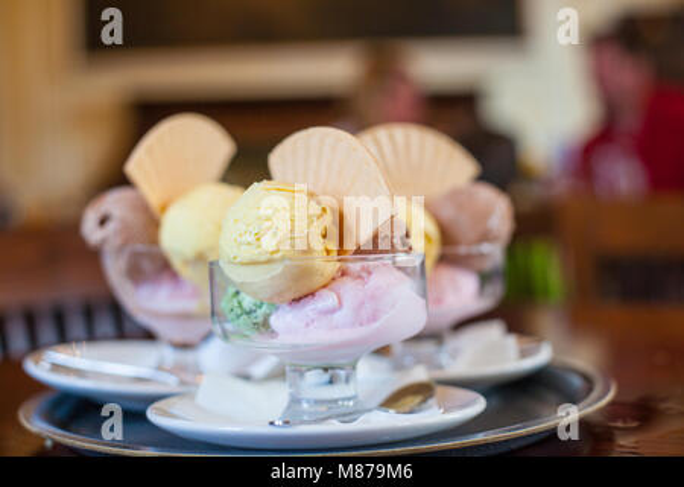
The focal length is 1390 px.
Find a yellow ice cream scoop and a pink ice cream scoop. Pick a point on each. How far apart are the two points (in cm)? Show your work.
Yellow ice cream scoop: at (278, 242), depth ≈ 62.4 cm
Pink ice cream scoop: at (350, 315), depth ≈ 62.9 cm
Offset in the image plane ≈ 4.6 cm
Depth offset = 62.9 - 62.4 = 0.5 cm
Total distance = sqrt(offset in the image plane^2 + depth offset^2) = sqrt(4.6^2 + 0.5^2) = 4.6 cm
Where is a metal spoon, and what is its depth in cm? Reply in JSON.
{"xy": [388, 405], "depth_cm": 68.2}
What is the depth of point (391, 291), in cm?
63.2
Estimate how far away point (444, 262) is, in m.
0.838
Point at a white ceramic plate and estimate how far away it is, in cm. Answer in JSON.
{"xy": [312, 436], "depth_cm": 60.8}
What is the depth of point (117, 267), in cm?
81.1
